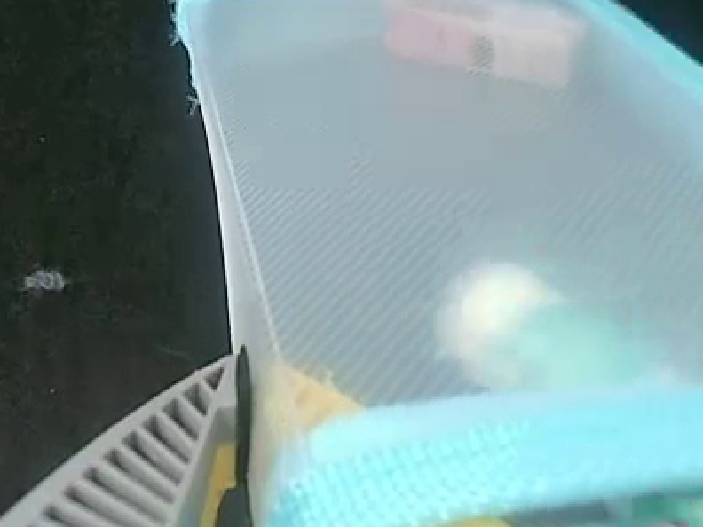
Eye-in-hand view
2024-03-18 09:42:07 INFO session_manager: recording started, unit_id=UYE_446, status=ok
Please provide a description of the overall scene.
A translucent mesh pouch with light blue edging fills much of the view, and blurred pink, white and pale green shapes can be seen through it. A grey ribbed gripper finger with a yellow part beside it appears at the lower left. The surface on the left is very dark and bears a small pale mark.
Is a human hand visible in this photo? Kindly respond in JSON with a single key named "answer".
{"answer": "no"}
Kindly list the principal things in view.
Mesh pouch, blue edging, grey ribbed gripper finger, dark surface, blurred pink-and-white object
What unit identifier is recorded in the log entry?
UYE_446
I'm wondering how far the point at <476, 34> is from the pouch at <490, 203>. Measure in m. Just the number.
0.077
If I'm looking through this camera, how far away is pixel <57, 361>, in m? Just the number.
0.272
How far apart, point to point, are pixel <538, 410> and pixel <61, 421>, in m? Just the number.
0.210
